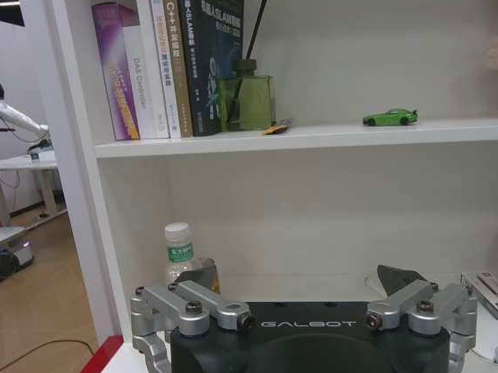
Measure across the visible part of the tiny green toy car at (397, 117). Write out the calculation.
Actual size: about 7.9 cm
Endpoints: (364, 117), (417, 117)
Size in pixels = 417 - 364 = 53 px
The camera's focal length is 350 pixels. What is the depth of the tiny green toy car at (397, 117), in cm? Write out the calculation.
Distance from the camera = focal length * actual size / size in pixels = 350 * 7.9 / 53 = 52.2 cm
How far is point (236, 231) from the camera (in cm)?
78.3
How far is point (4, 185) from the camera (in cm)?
356.6
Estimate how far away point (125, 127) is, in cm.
55.7
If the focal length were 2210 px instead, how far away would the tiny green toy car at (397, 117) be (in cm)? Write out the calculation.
Distance from the camera = focal length * actual size / size in pixels = 2210 * 7.9 / 53 = 329.4 cm
